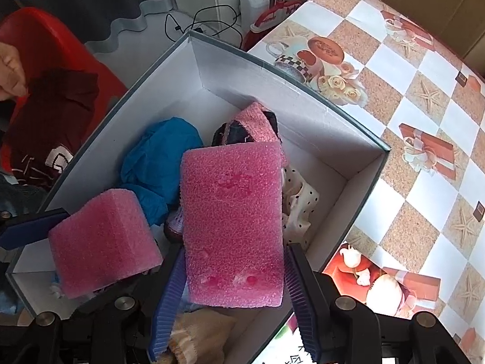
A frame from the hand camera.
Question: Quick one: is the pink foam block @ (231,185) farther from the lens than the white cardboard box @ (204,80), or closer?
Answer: Closer.

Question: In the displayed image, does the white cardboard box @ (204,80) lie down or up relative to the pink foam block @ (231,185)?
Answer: Up.

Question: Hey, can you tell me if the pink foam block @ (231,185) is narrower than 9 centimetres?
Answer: Yes.

